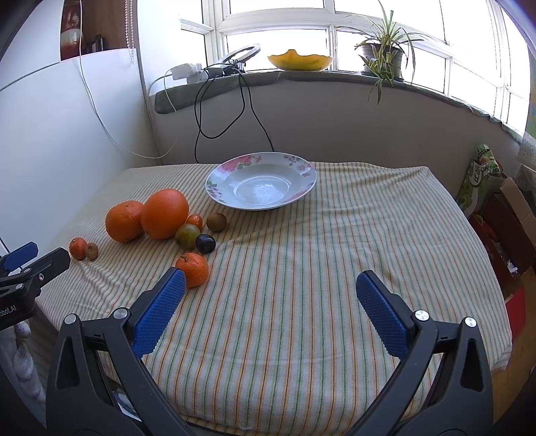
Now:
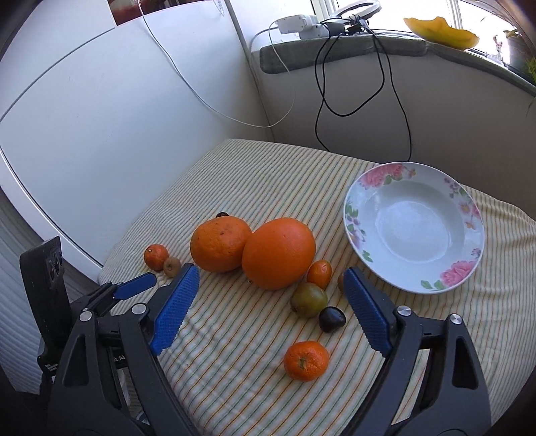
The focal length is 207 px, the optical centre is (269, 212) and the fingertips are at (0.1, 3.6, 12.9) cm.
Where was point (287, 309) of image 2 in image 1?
[175, 249]
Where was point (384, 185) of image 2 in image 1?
[237, 170]
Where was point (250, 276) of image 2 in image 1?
[147, 228]
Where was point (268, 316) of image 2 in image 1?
[163, 257]
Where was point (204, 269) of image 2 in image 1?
[115, 240]
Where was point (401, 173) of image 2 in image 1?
[250, 160]
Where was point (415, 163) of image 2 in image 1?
[261, 152]
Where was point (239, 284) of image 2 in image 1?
[141, 244]
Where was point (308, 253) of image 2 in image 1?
[182, 205]
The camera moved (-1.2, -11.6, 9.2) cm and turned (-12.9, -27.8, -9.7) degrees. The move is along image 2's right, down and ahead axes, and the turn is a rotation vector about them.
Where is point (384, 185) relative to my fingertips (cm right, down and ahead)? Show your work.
Same point in image 1: (237, 170)
Lens distortion: large, but it has little effect on this depth
With the camera's turn undone = (237, 170) rotated by (12.9, 27.8, 9.7) degrees = (355, 117)
Shift in y = 117 - 185 = -68 px
Pixels from centre = 117 - 212 = -95 px
Depth = (focal length × move down - pixels from centre × move ahead) / shift = (207 × (-11.6) - (-95) × 9.2) / (-68) = (-2401.2 - (-874)) / (-68) = -1527.2 / (-68) = 22.5 cm
Right of the camera ≈ 14.1 cm
Down from the camera ≈ -3.3 cm
Offset = (right, down, depth) - fingertips = (14.1, -3.3, 22.5) - (0.1, 3.6, 12.9) = (14.0, -6.9, 9.6) cm
Would closing now pinch that exact spot? no
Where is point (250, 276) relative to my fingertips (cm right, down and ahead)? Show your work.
Same point in image 1: (147, 228)
Lens distortion: large, but it has little effect on this depth
With the camera's turn undone = (147, 228) rotated by (12.9, 27.8, 9.7) degrees = (261, 171)
Shift in y = 171 - 276 = -105 px
Pixels from centre = 171 - 212 = -41 px
Depth = (focal length × move down - pixels from centre × move ahead) / shift = (207 × (-11.6) - (-41) × 9.2) / (-105) = (-2401.2 - (-377.2)) / (-105) = -2024 / (-105) = 19.3 cm
Right of the camera ≈ -1.8 cm
Down from the camera ≈ 6.2 cm
Offset = (right, down, depth) - fingertips = (-1.8, 6.2, 19.3) - (0.1, 3.6, 12.9) = (-1.9, 2.6, 6.4) cm
Would closing now pinch that exact spot? no
